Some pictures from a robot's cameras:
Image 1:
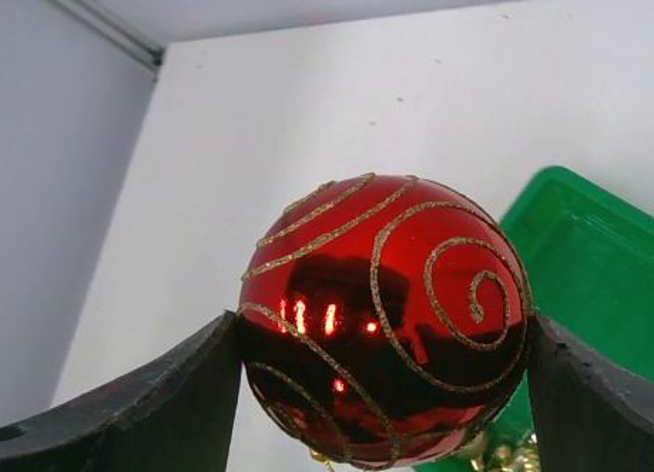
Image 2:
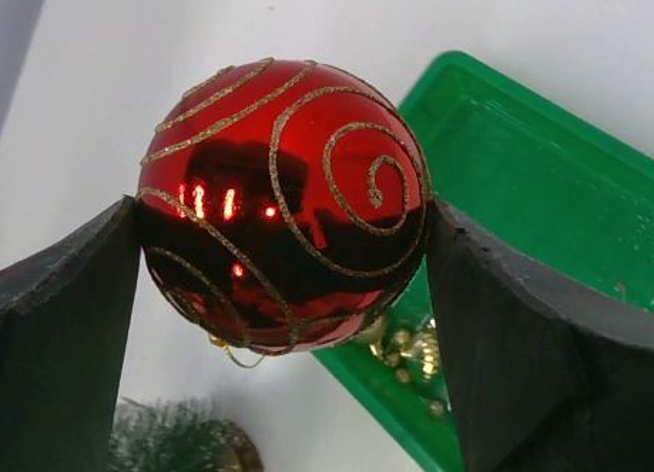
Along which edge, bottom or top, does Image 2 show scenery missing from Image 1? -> bottom
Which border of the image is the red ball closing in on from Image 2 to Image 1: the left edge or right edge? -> right edge
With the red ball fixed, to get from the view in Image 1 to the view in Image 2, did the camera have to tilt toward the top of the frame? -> no
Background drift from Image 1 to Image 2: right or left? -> left
